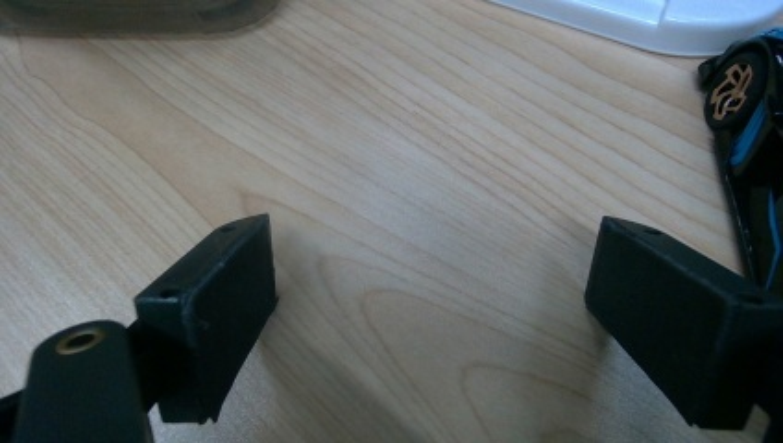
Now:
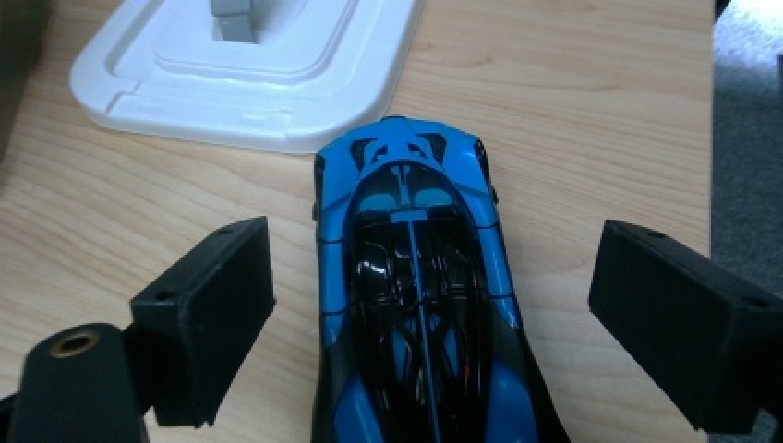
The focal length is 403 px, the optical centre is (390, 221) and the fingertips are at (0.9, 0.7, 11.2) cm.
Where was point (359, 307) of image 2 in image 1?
out of view
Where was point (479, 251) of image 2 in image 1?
out of view
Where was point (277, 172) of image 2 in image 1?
[628, 66]
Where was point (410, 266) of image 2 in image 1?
out of view
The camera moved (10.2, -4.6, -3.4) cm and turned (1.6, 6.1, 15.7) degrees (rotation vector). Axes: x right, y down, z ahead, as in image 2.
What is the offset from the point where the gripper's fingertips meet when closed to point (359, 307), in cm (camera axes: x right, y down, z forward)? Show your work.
Same point in image 1: out of view, so can't triangulate
Estimated depth ~ 12.0 cm
Right of the camera = (x - centre x) * depth / focal length = (359 - 390) * 12.0 / 403 = -0.9 cm
Down from the camera = (y - centre y) * depth / focal length = (307 - 221) * 12.0 / 403 = 2.6 cm
From the fingertips = (right, down, depth) - fingertips = (-0.9, 2.6, 12.0) - (0.9, 0.7, 11.2) = (-1.8, 1.9, 0.8) cm
Is that point where the fingertips would close? no
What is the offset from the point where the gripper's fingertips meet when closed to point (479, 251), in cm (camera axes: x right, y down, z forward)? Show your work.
Same point in image 1: out of view, so can't triangulate
Estimated depth ~ 13.0 cm
Right of the camera = (x - centre x) * depth / focal length = (479 - 390) * 13.0 / 403 = 2.9 cm
Down from the camera = (y - centre y) * depth / focal length = (251 - 221) * 13.0 / 403 = 1.0 cm
From the fingertips = (right, down, depth) - fingertips = (2.9, 1.0, 13.0) - (0.9, 0.7, 11.2) = (2.0, 0.3, 1.8) cm
Is that point where the fingertips would close? no
